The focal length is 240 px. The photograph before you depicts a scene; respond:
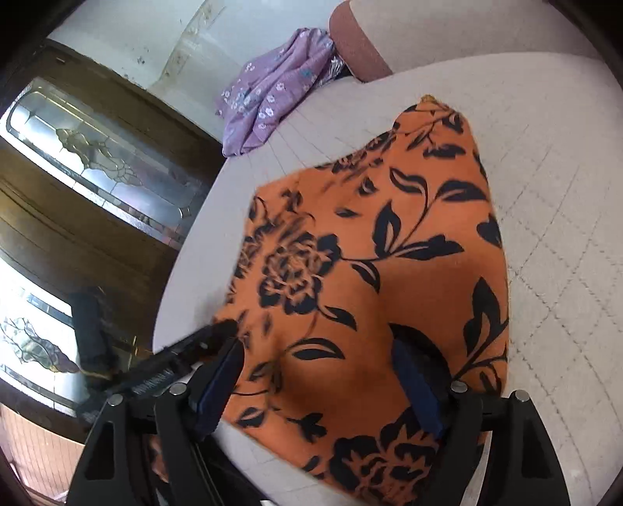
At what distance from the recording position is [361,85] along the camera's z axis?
37.7 centimetres

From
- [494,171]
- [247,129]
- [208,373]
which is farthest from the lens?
[247,129]

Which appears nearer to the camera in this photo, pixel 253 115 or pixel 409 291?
pixel 409 291

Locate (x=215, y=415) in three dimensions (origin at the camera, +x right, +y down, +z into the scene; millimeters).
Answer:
(-37, 53, 72)

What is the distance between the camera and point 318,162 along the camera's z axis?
11.94 inches

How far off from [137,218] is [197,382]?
3.683 feet

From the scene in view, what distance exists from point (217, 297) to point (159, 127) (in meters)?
1.05

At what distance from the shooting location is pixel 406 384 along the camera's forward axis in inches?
3.46

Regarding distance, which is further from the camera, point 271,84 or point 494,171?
point 271,84

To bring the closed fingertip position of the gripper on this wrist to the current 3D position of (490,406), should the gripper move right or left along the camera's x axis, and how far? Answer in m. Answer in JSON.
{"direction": "right", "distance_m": 0.060}

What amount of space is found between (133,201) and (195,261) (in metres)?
0.75

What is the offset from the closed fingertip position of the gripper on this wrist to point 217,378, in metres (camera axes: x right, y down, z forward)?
(-0.039, 0.004, -0.048)

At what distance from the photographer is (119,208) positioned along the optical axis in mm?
781

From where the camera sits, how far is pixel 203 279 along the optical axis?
14.52 inches

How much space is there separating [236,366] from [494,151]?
0.778ft

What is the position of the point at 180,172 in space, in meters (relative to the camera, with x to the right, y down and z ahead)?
(-0.639, -0.470, 0.931)

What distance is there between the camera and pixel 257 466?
0.15 meters

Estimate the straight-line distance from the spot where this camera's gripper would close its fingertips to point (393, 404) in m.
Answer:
0.05

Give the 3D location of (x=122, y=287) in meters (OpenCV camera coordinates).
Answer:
(-0.891, 0.066, 0.846)

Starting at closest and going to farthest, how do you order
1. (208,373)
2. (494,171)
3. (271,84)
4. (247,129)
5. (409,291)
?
1. (208,373)
2. (409,291)
3. (494,171)
4. (271,84)
5. (247,129)

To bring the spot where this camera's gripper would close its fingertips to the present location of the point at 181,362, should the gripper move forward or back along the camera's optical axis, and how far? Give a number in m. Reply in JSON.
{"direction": "forward", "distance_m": 0.045}

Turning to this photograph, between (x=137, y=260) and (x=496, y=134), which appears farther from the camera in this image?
(x=137, y=260)

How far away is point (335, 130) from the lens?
32.8cm

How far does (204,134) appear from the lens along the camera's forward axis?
3.093 feet

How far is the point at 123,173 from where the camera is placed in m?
0.76

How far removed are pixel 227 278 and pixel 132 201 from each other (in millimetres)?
931

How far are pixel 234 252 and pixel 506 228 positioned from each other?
0.32 meters
